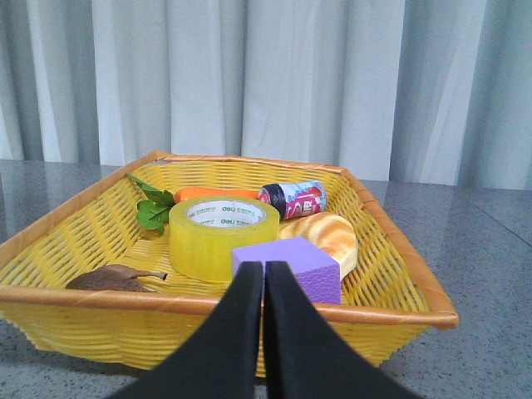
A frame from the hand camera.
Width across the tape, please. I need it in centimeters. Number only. 10.1
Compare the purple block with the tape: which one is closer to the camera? purple block
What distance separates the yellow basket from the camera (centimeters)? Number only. 28.4
